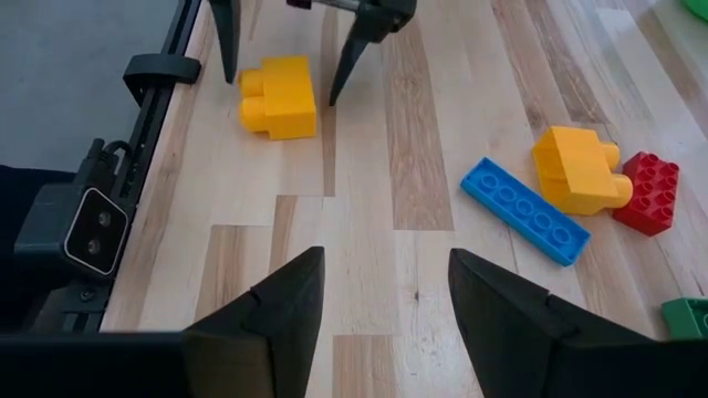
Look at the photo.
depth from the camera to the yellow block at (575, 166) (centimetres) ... 27.2
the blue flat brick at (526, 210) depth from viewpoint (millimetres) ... 273
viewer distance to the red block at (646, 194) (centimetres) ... 27.8
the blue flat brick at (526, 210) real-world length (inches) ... 3.9
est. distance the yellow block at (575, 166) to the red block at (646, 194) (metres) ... 0.064
